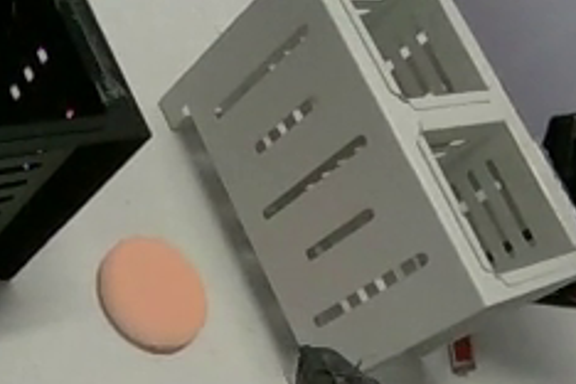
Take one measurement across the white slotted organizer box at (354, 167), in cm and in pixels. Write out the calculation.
Physical size ~ 14.7 cm
Endpoints: (247, 231), (495, 84)
Size in pixels = sqrt((495 - 247)**2 + (231 - 84)**2) = 288 px
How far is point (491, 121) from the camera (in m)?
0.480
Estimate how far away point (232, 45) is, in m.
0.504
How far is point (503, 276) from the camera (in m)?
0.426
